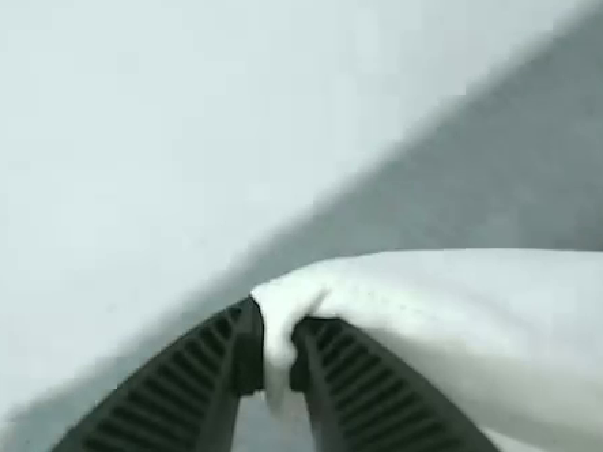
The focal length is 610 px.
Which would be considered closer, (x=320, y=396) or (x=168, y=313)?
(x=320, y=396)

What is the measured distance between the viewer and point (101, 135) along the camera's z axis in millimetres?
481

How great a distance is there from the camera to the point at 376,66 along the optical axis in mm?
506

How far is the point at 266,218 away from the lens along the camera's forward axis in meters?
0.570

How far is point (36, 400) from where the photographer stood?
64.1 cm

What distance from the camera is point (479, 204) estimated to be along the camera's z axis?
471 millimetres

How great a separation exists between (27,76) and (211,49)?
13.2 centimetres

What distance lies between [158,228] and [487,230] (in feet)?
0.920

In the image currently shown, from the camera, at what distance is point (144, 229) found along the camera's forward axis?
0.544m

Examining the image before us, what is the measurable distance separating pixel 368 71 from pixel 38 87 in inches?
10.03

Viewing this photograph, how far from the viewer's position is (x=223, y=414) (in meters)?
0.105

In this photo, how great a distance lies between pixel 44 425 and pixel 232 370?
595 mm

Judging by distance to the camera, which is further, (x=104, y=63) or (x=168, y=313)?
(x=168, y=313)

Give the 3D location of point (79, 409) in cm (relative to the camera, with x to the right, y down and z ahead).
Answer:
(-21.5, 17.7, 60.8)

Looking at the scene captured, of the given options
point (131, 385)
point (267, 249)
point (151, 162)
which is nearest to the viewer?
point (131, 385)

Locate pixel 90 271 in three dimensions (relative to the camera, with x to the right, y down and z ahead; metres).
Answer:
(-0.189, 0.041, 0.557)

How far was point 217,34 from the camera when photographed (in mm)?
455
